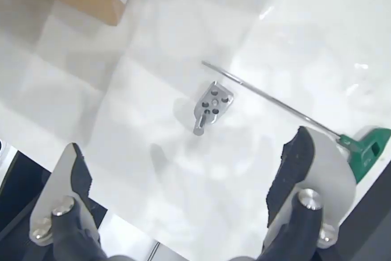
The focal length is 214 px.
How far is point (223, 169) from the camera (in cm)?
22.8
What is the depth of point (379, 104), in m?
0.189
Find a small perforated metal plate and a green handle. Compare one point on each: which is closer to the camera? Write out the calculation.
Small perforated metal plate: at (212, 106), depth ~ 20.7 cm
Green handle: at (370, 146), depth ~ 18.3 cm
Depths: 18.3 < 20.7
Closer: green handle
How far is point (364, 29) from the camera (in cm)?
18.4
